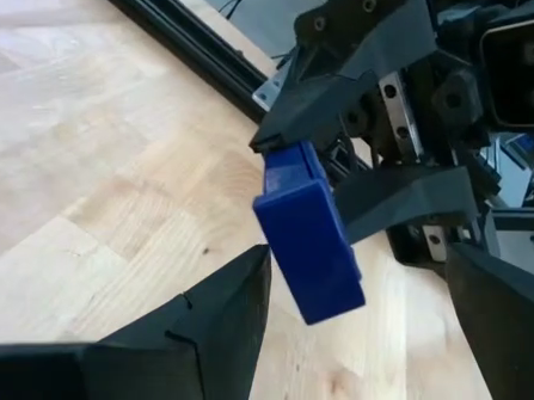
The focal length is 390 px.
> Tell me the distance from the viewpoint to the blue block at (296, 210). I need it in inches. Use a full sentence.
The camera sees the blue block at (296, 210) at a depth of 3 inches.
> which way to nudge the arm for the blue block at (296, 210), left or right
Use a full sentence.
The blue block at (296, 210) is positioned to the gripper's left.
> Do the fingers need to come up or go down in the wrist cam's view to aim at the blue block at (296, 210)? Use a full sentence.
The gripper, to aim squarely at the blue block at (296, 210), must move in the image up.
